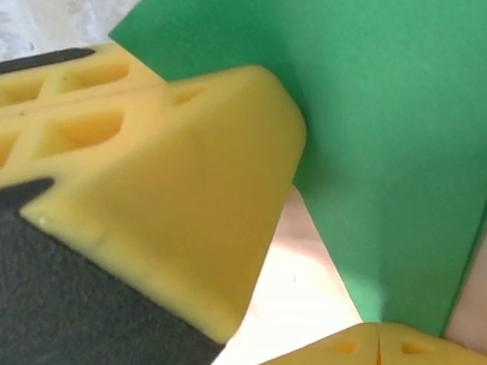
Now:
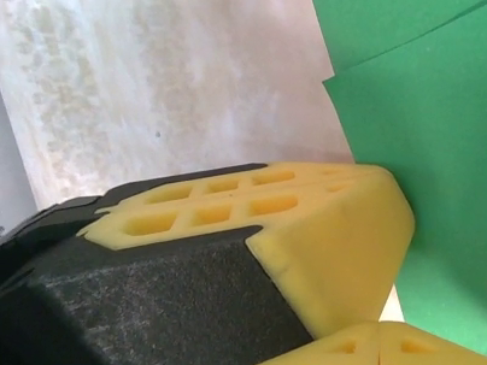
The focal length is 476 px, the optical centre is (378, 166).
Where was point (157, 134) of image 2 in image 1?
[31, 47]
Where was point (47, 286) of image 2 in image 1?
out of view
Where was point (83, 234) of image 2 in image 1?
out of view
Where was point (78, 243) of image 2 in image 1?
out of view
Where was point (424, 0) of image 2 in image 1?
out of view
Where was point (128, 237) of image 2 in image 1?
out of view
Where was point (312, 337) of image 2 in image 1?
moved
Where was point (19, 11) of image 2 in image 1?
out of view
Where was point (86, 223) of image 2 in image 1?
out of view
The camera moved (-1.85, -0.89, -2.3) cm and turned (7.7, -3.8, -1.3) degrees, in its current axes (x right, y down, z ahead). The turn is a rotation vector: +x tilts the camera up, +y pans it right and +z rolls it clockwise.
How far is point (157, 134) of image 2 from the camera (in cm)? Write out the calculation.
In image 1: (31, 47)
Lens distortion: too large to triangulate
Depth by eye ≈ 21.4 cm
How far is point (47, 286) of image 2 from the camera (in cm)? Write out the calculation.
In image 1: out of view, so can't triangulate
Depth by eye ≈ 7.3 cm
